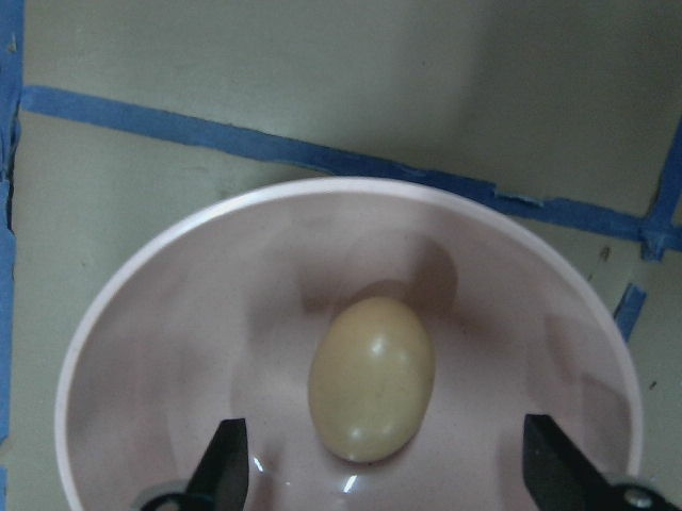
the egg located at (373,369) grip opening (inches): 1.6
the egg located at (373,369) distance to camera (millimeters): 157
